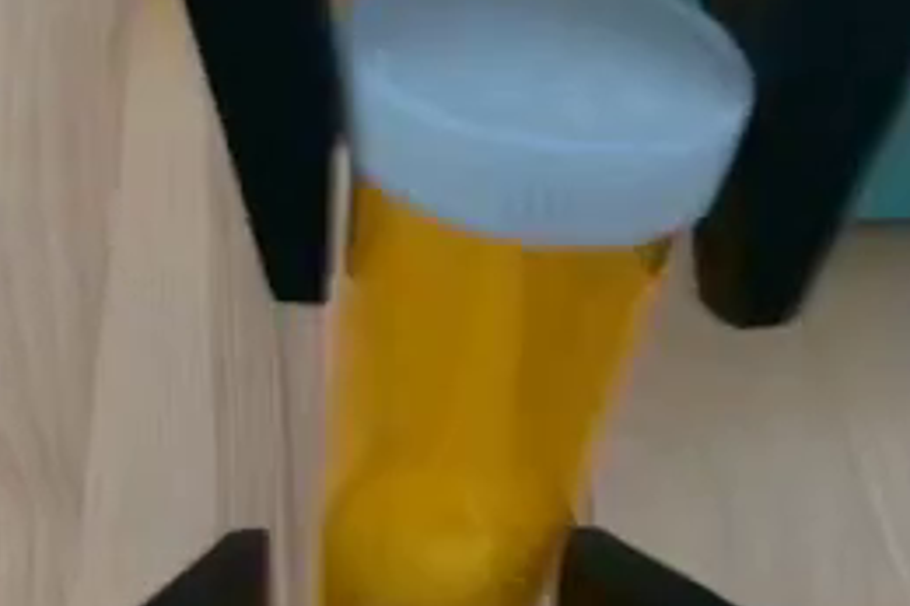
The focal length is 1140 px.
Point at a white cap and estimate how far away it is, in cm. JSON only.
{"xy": [551, 89], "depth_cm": 6.6}
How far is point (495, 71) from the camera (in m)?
0.067
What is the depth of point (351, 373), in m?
0.082
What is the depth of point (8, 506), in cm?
21.6
